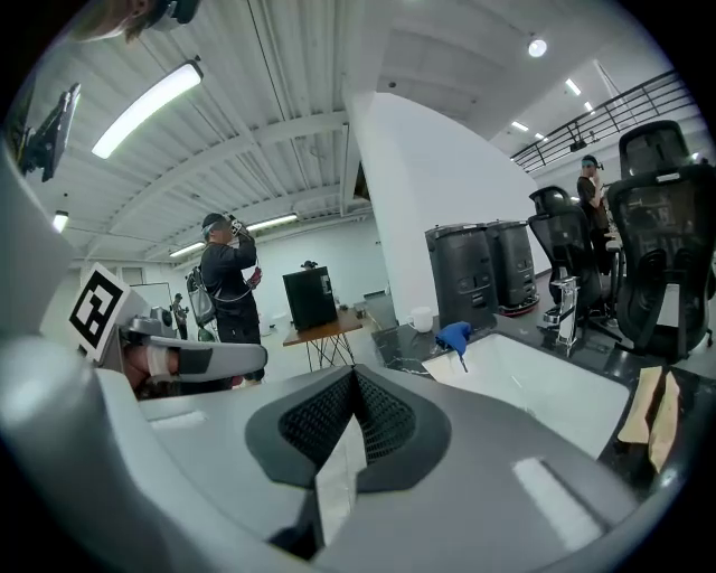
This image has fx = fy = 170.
the depth at point 399,322?
Roughly 1.30 m
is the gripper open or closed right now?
looks closed, or nearly so
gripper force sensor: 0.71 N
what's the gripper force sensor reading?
the gripper force sensor reads 0.71 N.
How far from point 214,357 is point 367,332?
Roughly 3.07 m
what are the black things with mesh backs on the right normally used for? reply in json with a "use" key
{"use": "sitting on"}
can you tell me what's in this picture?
a fisheye view past a gripper's dark textured fingers into a big white room with people wearing headgear, black office chairs, dark bins and a dark marbled counter with a white basin.
Camera-to-mug at 421,318 range?
Roughly 0.58 m
